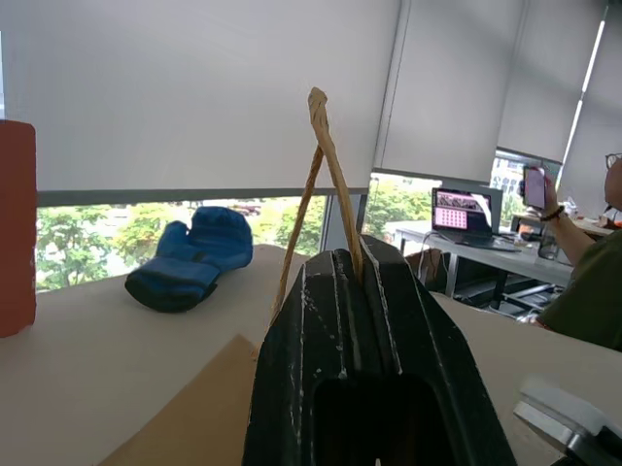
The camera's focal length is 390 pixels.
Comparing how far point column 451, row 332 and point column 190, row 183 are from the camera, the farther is point column 190, row 183.
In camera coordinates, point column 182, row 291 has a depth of 52.0 cm.
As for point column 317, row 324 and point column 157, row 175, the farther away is point column 157, row 175.
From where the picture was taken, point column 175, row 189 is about 80.3 cm away.
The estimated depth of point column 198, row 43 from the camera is 77.6 cm.
